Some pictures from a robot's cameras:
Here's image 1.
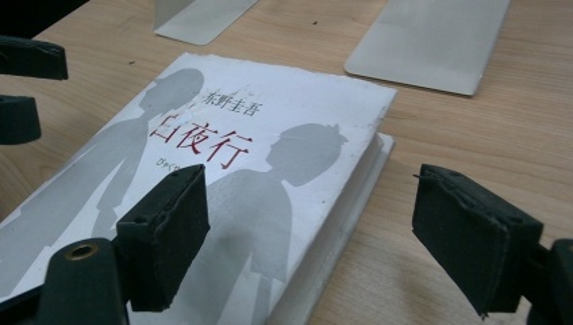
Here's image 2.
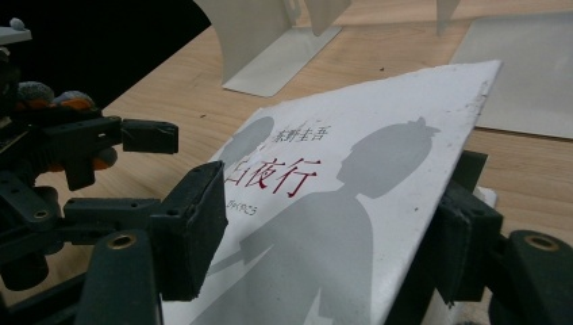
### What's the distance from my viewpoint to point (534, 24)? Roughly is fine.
21 cm

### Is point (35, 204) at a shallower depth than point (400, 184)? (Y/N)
N

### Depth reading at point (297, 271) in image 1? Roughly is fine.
10 cm

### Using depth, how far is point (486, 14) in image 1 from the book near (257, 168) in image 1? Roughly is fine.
20 cm

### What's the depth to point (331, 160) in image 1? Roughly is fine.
12 cm

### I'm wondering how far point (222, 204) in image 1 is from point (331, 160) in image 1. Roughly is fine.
5 cm

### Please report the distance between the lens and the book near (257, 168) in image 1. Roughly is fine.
12 cm

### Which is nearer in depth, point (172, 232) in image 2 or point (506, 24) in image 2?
point (172, 232) in image 2

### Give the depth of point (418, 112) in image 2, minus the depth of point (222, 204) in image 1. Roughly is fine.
-2 cm

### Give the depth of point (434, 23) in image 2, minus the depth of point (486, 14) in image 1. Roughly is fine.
7 cm

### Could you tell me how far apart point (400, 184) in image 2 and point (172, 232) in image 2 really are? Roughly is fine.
6 cm

